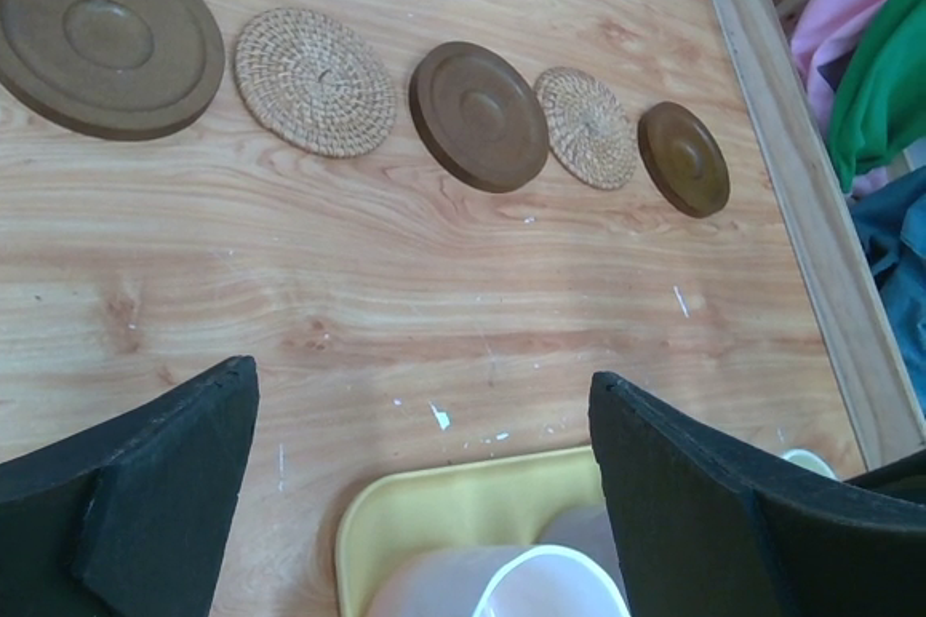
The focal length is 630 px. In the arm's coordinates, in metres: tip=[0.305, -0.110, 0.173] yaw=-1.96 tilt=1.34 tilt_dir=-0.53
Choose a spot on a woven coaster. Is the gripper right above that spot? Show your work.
Woven coaster: pixel (312, 80)
Spot straight below the gripper: (237, 469)
Offset right in the image ≈ 0.006 m
Offset up in the image ≈ 0.219 m
Image right, in the arm's axes = (cos(yaw), sin(yaw)) = (cos(-1.96), sin(-1.96)) = (-0.379, -0.925)
Image up, in the arm's axes = (-sin(yaw), cos(yaw)) = (0.925, -0.379)
Move = offset right · image right + offset up · image up = 0.006 · (-0.379, -0.925) + 0.219 · (0.925, -0.379) = (0.200, -0.089) m
New position = tip + move = (0.305, -0.110) + (0.200, -0.089) = (0.505, -0.199) m
Length of the move = √(0.200² + (-0.089)²) = 0.219 m
Lined up (within 0.02 m)? 0.219 ≥ 0.02, so no
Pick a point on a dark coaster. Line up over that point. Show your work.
Dark coaster: pixel (91, 32)
Spot straight below the gripper: (237, 469)
Offset right in the image ≈ -0.105 m
Offset up in the image ≈ 0.192 m
Image right, in the arm's axes = (cos(yaw), sin(yaw)) = (cos(-1.96), sin(-1.96)) = (-0.379, -0.925)
Image up, in the arm's axes = (-sin(yaw), cos(yaw)) = (0.925, -0.379)
Move = offset right · image right + offset up · image up = -0.105 · (-0.379, -0.925) + 0.192 · (0.925, -0.379) = (0.217, 0.024) m
New position = tip + move = (0.305, -0.110) + (0.217, 0.024) = (0.522, -0.086) m
Length of the move = √(0.217² + 0.024²) = 0.218 m
Lined up to begin with (within 0.02 m)? 0.218 ≥ 0.02, so no
